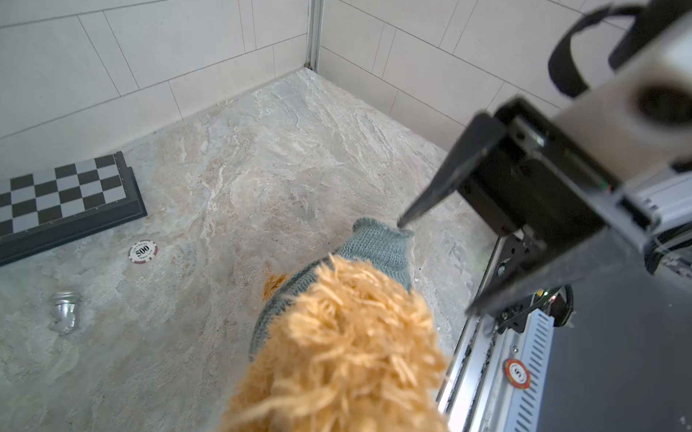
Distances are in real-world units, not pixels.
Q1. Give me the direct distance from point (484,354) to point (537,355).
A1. They're about 3.8 in apart.

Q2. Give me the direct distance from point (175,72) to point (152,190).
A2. They're about 10.3 in apart.

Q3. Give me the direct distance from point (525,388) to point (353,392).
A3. They're about 18.4 in apart.

